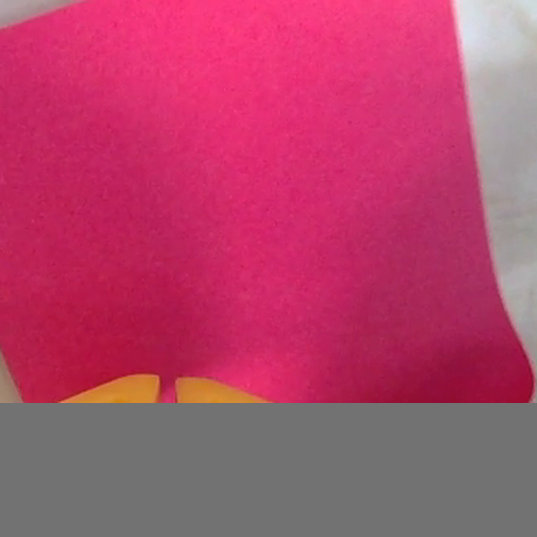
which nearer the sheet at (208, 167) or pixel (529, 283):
sheet at (208, 167)
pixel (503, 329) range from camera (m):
0.147
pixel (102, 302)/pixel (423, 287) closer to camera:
pixel (102, 302)
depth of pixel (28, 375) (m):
0.093
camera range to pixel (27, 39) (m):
0.082
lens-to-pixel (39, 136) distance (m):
0.086
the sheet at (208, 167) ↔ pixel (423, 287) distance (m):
0.054
